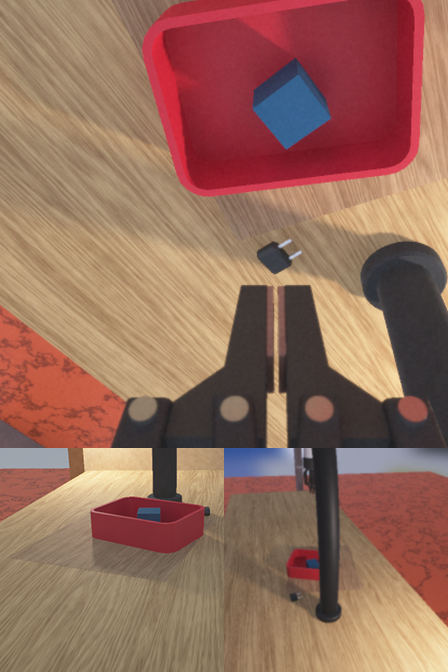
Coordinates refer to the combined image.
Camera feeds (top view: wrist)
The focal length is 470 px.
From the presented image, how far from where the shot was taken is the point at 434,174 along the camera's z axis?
43.6 centimetres

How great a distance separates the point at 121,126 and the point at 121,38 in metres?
0.08

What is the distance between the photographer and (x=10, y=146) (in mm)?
457

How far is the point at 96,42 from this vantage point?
0.39 metres

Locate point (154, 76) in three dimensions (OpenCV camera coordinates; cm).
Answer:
(-5.0, -10.9, 35.0)

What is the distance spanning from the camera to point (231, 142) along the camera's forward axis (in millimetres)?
432

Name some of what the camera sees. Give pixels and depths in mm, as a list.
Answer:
- charger (277, 256): 489 mm
- bin (332, 50): 376 mm
- cube (291, 104): 360 mm

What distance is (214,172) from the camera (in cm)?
42.7

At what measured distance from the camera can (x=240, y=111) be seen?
414mm

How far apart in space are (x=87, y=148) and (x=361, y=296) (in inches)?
13.15

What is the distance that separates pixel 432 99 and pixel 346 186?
110 millimetres

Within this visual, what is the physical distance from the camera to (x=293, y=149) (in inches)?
16.93

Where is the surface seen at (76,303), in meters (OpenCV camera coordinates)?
(-0.172, 0.094, 0.573)

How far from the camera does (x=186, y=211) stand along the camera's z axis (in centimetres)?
48.4
